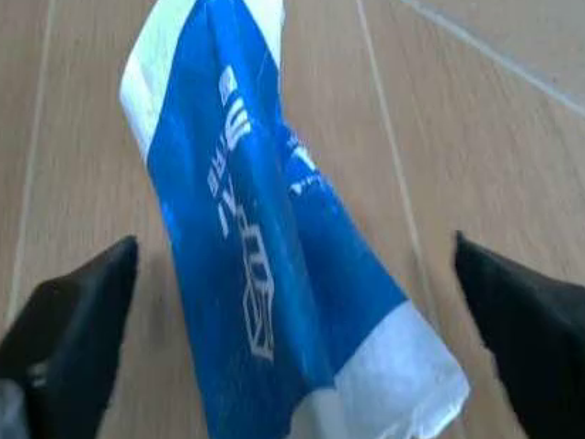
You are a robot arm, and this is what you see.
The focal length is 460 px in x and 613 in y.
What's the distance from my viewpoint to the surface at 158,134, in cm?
14.6 cm
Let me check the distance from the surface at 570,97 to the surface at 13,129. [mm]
247 mm
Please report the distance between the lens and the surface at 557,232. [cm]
18.9 cm
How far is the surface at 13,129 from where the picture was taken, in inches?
7.7 in
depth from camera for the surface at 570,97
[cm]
21.7 cm
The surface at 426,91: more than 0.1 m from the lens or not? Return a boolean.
true
